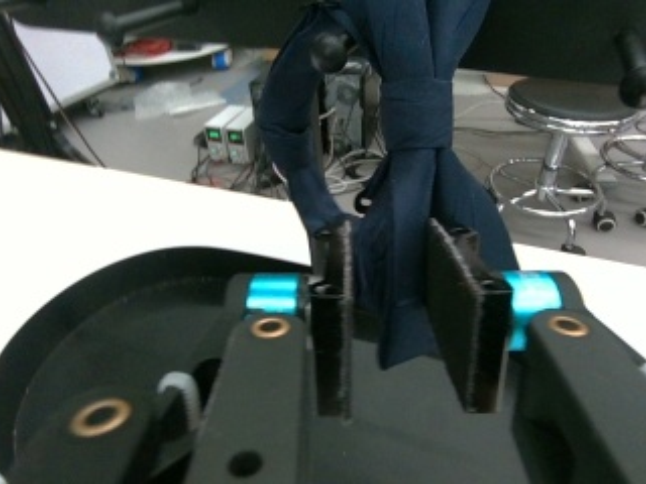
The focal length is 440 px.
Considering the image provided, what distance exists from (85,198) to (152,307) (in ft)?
0.57

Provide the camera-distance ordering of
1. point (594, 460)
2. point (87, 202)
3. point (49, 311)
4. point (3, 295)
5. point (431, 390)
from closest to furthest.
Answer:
point (594, 460) → point (431, 390) → point (49, 311) → point (3, 295) → point (87, 202)

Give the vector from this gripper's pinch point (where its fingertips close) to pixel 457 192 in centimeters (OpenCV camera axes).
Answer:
(2.0, -1.9, -0.2)

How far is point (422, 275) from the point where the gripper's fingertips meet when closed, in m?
0.01

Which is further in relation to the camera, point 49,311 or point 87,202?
point 87,202

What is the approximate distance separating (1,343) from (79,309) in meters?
0.05

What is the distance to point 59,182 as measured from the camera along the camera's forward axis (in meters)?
0.42

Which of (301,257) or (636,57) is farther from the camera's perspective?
(301,257)

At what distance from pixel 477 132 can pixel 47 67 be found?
187.4 centimetres

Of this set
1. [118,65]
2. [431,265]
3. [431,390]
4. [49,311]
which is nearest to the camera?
[431,265]

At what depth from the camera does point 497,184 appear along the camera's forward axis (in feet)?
5.15

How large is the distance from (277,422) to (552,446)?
0.137 feet

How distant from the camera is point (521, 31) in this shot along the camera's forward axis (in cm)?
11.4

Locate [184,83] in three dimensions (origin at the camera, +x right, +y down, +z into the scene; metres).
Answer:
(-0.761, -0.877, 2.458)

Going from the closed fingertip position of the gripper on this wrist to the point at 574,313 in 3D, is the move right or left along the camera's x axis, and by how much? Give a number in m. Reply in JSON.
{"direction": "right", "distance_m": 0.026}

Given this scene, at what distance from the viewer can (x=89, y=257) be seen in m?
0.33

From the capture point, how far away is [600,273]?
0.30m

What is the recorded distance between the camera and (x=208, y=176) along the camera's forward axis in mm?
1714

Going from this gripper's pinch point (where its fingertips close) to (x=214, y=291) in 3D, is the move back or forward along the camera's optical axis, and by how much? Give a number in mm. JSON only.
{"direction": "forward", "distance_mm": 183}

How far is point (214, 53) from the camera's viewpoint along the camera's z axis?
259.4cm

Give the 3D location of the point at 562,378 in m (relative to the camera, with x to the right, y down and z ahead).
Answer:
(0.031, 0.018, 0.056)

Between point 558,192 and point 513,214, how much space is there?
15.5 centimetres

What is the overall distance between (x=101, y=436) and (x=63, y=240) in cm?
35.0

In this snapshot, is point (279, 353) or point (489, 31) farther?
point (489, 31)

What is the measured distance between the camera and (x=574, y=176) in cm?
148.3

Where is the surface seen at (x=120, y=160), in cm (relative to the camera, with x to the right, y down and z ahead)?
(-84.9, -34.4, 188.0)

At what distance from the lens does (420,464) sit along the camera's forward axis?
0.20m
